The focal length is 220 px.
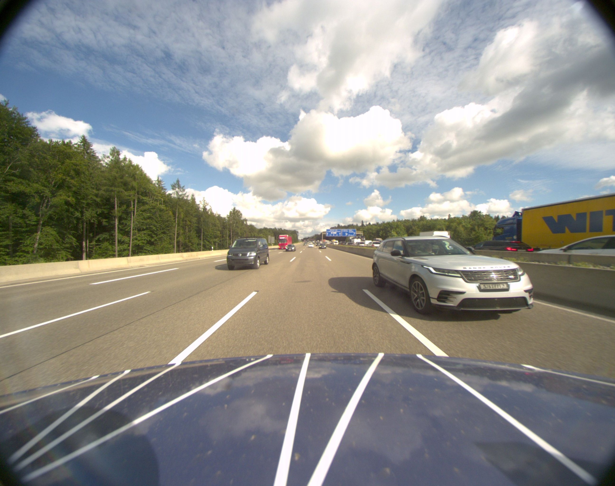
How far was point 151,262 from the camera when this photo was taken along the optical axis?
19.2m

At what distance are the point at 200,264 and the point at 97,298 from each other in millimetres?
12214

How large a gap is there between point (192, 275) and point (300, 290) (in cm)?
788

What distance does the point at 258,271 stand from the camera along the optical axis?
13245mm

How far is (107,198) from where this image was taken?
54.2 metres

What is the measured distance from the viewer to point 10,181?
31244 mm

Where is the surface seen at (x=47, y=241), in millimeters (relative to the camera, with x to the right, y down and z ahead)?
(-38766, -600, 32084)

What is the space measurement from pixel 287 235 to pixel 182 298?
56075 mm

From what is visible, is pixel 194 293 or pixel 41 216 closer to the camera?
pixel 194 293

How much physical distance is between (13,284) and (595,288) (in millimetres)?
20972

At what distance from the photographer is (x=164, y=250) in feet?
175

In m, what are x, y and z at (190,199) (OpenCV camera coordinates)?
(-37.81, -14.80, 69.32)

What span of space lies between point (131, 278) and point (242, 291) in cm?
853

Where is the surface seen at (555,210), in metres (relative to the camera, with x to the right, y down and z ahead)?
(16.39, -2.31, 14.35)

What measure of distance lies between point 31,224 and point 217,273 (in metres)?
46.3

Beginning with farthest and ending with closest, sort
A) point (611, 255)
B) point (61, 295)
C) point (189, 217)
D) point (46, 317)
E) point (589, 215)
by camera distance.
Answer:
point (189, 217) > point (589, 215) > point (61, 295) > point (611, 255) > point (46, 317)

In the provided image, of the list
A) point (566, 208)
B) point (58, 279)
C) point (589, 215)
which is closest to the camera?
point (58, 279)

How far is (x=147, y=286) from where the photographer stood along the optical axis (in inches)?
368

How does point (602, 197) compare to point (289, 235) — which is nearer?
point (602, 197)

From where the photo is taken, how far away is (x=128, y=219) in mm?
54741

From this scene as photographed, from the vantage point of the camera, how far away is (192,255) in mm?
25889

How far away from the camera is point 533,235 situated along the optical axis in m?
15.7
